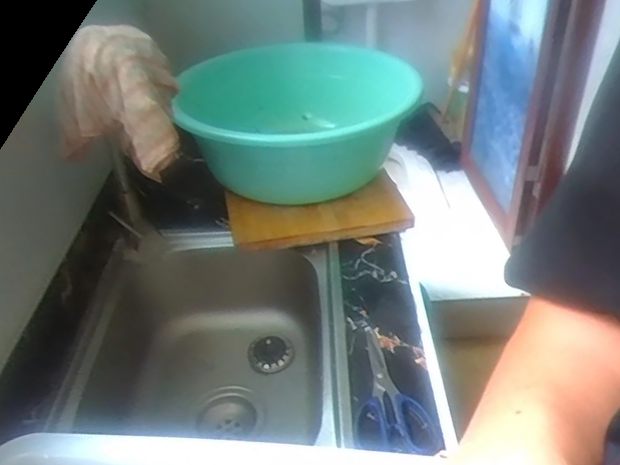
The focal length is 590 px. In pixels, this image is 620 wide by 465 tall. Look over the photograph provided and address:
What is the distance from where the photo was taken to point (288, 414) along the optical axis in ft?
2.991

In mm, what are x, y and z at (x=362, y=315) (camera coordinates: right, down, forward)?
(71, 113, 813)

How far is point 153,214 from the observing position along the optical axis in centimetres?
105.8

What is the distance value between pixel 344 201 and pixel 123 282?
1.275ft

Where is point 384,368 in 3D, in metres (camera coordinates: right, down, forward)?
(0.090, 0.164, 0.719)

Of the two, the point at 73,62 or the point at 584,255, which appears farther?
the point at 73,62

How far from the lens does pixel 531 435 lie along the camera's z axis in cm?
21.4

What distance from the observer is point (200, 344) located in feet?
3.330

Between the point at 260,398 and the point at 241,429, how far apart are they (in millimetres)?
57

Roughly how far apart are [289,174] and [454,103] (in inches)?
71.09

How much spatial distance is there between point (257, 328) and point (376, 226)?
0.278 m

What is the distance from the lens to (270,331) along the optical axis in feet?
3.442

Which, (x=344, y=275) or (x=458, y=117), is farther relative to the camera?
(x=458, y=117)

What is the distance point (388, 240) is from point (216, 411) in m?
0.377

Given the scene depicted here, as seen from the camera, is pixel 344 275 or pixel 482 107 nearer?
pixel 344 275

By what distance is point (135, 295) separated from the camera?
37.42 inches

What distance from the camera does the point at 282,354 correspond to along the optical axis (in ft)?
3.186

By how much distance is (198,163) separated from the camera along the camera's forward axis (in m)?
1.049

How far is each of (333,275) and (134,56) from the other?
16.20 inches

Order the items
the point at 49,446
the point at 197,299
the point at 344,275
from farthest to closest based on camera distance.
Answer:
the point at 197,299 → the point at 344,275 → the point at 49,446

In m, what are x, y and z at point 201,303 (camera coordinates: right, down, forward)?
(-0.184, 0.120, 1.012)

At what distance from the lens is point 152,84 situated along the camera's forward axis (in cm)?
72.7

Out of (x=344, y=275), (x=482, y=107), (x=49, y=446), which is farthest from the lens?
(x=482, y=107)
